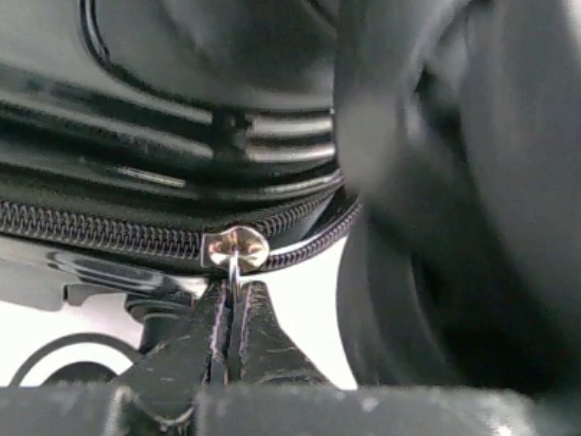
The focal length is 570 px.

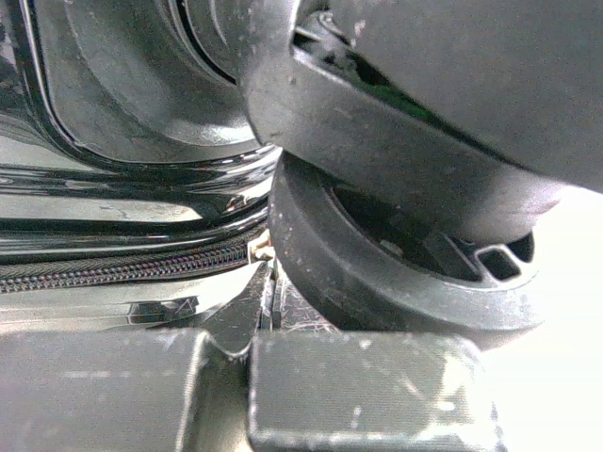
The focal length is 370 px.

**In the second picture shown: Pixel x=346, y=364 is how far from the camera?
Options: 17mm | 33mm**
33mm

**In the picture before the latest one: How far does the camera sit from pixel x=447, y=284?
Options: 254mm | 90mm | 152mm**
90mm

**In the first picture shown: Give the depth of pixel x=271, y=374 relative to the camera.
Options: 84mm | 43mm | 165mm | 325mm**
84mm

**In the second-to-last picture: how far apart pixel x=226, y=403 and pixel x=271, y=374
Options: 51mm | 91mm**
51mm

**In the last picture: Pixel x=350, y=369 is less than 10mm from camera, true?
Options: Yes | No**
No

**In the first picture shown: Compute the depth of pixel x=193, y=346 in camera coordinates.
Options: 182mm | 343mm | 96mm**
96mm

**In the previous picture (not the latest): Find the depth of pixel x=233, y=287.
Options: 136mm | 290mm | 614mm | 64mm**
136mm

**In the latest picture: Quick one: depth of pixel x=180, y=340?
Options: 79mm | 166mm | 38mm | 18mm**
38mm

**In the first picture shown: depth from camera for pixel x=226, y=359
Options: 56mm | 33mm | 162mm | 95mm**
95mm

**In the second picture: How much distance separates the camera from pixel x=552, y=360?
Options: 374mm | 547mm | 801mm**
374mm

